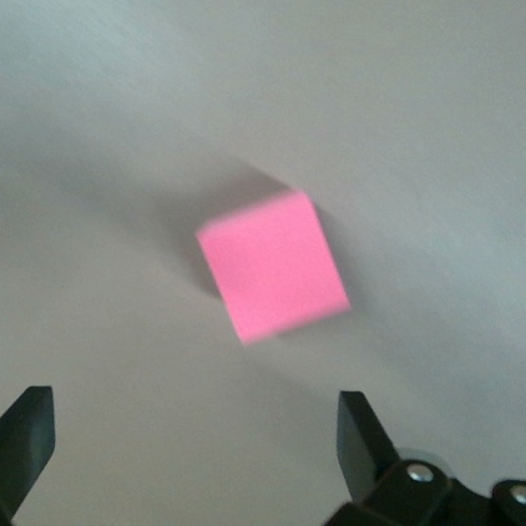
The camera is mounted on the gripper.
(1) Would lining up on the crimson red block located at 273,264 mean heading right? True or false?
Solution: True.
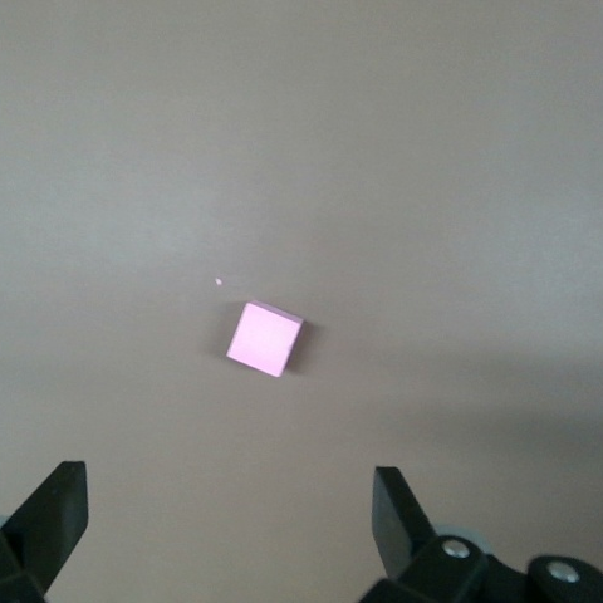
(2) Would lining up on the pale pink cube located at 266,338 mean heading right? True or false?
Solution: True.
